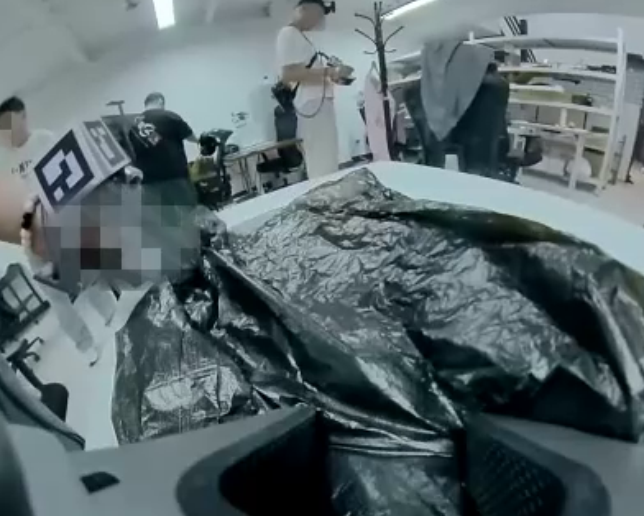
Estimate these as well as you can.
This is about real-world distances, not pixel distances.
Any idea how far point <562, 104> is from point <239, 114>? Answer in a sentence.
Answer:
Point <239, 114> lies at a distance from point <562, 104> of about 3.88 meters.
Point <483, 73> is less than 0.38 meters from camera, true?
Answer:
no
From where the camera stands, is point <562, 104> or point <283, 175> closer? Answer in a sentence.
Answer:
Looking at point <562, 104> and point <283, 175>, what sits nearer the lens is point <562, 104>.
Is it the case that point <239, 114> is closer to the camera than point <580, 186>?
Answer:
no
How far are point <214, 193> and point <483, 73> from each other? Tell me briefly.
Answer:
The distance separating point <214, 193> and point <483, 73> is roughly 2.80 meters.
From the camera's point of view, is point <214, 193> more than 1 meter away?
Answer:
yes
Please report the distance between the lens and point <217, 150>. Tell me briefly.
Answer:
The depth of point <217, 150> is 2.75 meters.
